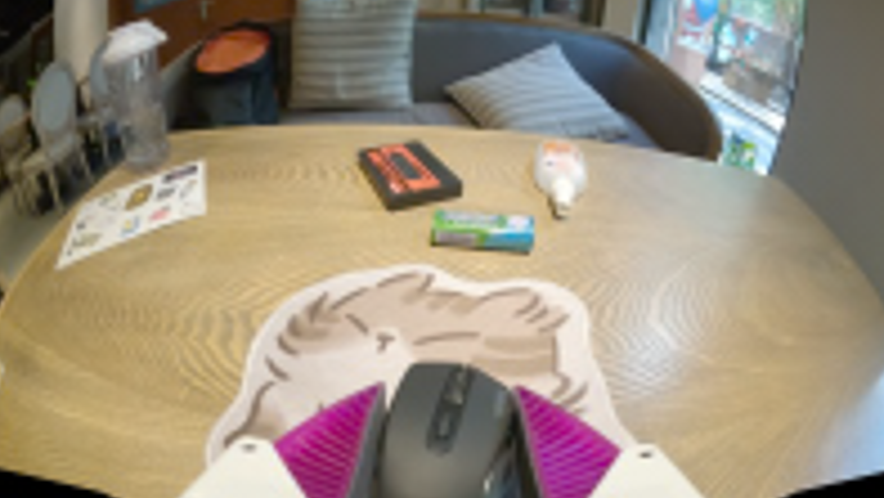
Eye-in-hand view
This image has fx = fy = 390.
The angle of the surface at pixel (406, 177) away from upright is 88°.
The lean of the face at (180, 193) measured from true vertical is 90°.
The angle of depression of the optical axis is 38°.
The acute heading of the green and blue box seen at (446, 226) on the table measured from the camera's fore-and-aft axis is 85°.
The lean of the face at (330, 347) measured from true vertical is 90°.
